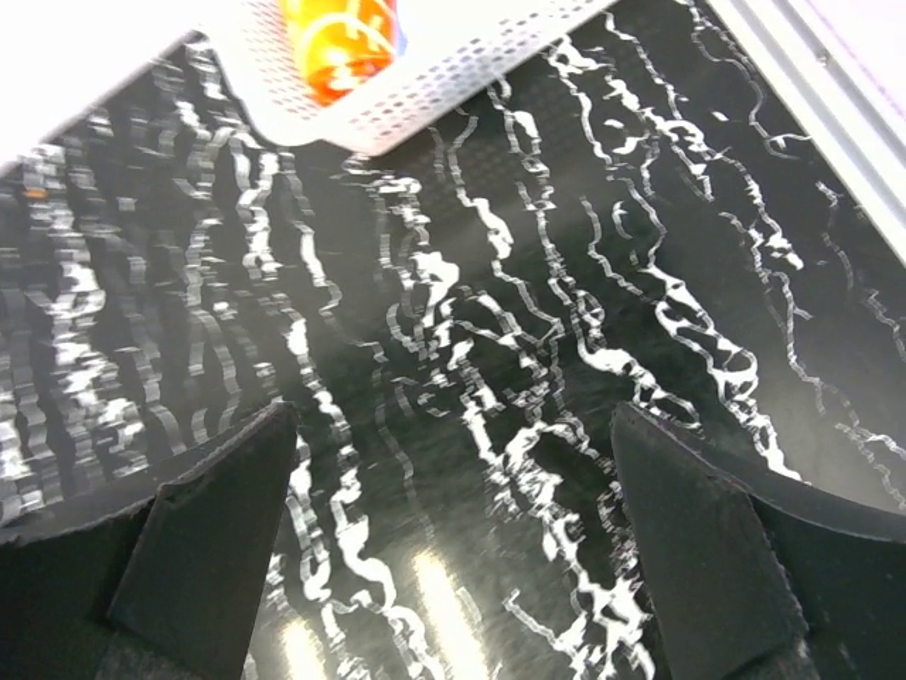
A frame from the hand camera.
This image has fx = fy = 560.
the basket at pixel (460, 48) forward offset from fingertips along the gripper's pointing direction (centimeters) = 30.0
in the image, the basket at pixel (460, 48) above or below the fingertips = above
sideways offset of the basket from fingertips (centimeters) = 0.4 right
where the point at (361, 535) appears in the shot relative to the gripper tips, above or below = below
